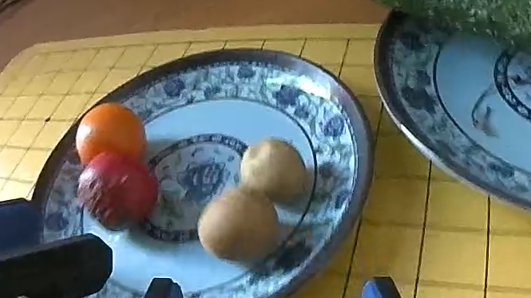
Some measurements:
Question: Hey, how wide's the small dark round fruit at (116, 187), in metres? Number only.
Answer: 0.031

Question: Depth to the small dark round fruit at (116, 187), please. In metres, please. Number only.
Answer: 0.175

